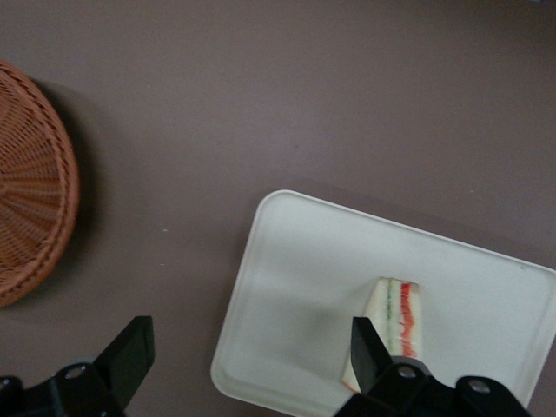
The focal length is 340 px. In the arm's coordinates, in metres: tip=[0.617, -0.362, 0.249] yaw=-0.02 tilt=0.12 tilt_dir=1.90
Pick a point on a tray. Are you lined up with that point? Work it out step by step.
Tray: at (317, 255)
Spot straight below the gripper: (277, 245)
Offset right in the image ≈ 0.048 m
Offset up in the image ≈ -0.013 m
Image right, in the arm's axes = (cos(yaw), sin(yaw)) = (cos(-0.02), sin(-0.02)) = (1.000, -0.020)
Image up, in the arm's axes = (-sin(yaw), cos(yaw)) = (0.020, 1.000)
Move = offset right × image right + offset up × image up = 0.048 × (1.000, -0.020) + (-0.013) × (0.020, 1.000) = (0.048, -0.014) m
New position = tip + move = (0.617, -0.362) + (0.048, -0.014) = (0.665, -0.376) m
Distance to move = √(0.048² + (-0.014)²) = 0.050 m
Lined up (within 0.02 m)? 0.050 ≥ 0.02, so no
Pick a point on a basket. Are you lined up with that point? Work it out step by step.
Basket: at (39, 182)
Spot straight below the gripper: (277, 245)
Offset right in the image ≈ -0.279 m
Offset up in the image ≈ 0.076 m
Image right, in the arm's axes = (cos(yaw), sin(yaw)) = (cos(-0.02), sin(-0.02)) = (1.000, -0.020)
Image up, in the arm's axes = (-sin(yaw), cos(yaw)) = (0.020, 1.000)
Move = offset right × image right + offset up × image up = -0.279 × (1.000, -0.020) + 0.076 × (0.020, 1.000) = (-0.277, 0.082) m
New position = tip + move = (0.617, -0.362) + (-0.277, 0.082) = (0.340, -0.280) m
Distance to move = √((-0.277)² + 0.082²) = 0.289 m
Lined up (within 0.02 m)? 0.289 ≥ 0.02, so no
